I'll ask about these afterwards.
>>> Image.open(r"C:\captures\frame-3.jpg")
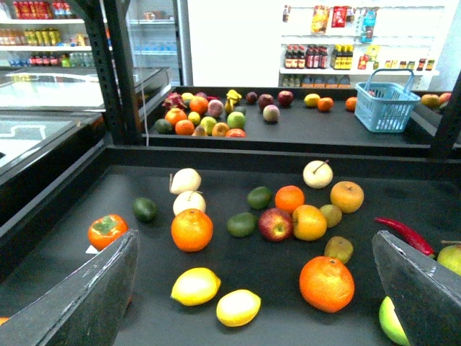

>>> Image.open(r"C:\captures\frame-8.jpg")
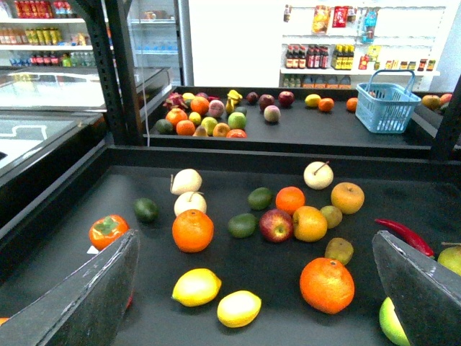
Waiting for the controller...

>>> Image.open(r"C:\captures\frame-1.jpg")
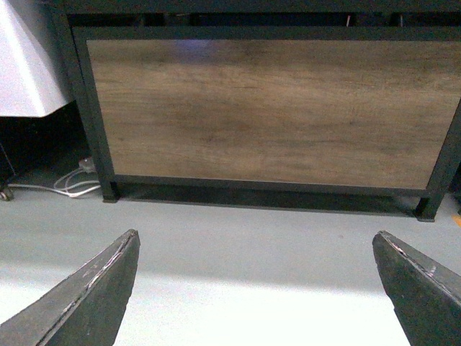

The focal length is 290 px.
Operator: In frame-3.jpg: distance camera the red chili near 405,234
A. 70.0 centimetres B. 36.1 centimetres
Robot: A
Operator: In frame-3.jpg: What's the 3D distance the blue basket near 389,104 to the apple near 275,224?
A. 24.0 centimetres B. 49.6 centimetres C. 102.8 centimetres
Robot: C
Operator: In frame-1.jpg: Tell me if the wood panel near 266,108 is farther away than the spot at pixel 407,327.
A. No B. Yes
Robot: B
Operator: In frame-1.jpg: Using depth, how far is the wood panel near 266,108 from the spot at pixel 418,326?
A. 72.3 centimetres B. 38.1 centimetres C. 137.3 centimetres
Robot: A
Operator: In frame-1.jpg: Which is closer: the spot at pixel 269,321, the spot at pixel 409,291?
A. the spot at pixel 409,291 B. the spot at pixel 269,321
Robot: A
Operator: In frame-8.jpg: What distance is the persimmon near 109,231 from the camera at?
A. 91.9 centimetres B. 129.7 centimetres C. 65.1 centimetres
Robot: C
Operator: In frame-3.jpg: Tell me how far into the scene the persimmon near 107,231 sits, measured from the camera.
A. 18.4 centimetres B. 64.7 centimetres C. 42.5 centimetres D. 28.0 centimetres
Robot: B
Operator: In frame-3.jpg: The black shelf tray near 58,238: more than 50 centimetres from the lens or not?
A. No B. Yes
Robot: B
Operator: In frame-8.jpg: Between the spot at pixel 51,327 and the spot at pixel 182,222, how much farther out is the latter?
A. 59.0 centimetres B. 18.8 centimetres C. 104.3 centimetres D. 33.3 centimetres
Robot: A
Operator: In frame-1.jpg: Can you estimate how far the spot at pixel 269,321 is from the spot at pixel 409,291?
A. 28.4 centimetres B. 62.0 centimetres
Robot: B
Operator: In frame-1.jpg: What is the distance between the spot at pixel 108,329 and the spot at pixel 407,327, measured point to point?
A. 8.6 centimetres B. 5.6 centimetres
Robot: A
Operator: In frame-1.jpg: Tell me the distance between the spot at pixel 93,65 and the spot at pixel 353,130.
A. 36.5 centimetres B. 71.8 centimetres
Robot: B
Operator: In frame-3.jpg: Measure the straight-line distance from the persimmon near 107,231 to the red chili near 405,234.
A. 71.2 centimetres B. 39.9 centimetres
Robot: A
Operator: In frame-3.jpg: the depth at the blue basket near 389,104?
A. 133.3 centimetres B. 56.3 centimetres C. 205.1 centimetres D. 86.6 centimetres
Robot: A
